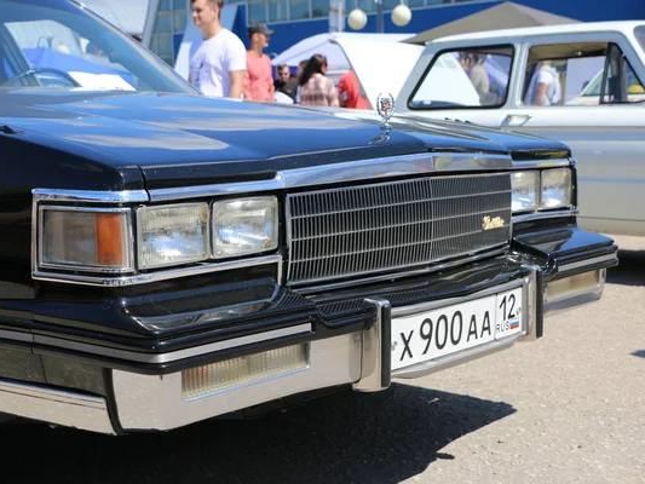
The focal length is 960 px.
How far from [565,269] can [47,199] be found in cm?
196

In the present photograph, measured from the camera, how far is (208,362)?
227 cm

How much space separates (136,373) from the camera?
7.23 feet

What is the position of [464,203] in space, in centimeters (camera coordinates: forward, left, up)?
(322, -47, 13)

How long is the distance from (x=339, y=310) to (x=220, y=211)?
43 centimetres

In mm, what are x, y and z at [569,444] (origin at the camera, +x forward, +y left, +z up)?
(3395, -873, -717)

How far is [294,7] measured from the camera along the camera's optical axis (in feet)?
113

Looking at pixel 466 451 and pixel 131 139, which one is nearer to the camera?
pixel 131 139

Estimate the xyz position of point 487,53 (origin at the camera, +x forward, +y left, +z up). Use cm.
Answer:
(736, -126, 144)

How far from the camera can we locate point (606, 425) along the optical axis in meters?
3.60

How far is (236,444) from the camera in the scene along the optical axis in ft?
11.2

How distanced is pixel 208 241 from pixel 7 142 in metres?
0.57

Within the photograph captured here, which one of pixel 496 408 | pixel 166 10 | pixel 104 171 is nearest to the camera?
pixel 104 171

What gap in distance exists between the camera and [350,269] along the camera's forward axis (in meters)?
2.82

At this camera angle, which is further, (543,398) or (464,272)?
(543,398)

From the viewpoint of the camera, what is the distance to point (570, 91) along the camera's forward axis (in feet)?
23.1

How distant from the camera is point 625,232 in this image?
670 cm

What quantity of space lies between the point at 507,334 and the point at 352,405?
914 mm

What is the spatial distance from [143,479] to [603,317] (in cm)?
327

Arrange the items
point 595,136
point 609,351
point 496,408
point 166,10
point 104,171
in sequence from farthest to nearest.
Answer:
point 166,10 → point 595,136 → point 609,351 → point 496,408 → point 104,171

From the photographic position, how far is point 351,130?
300cm

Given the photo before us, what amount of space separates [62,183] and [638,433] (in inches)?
90.4

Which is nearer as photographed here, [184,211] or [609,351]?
[184,211]
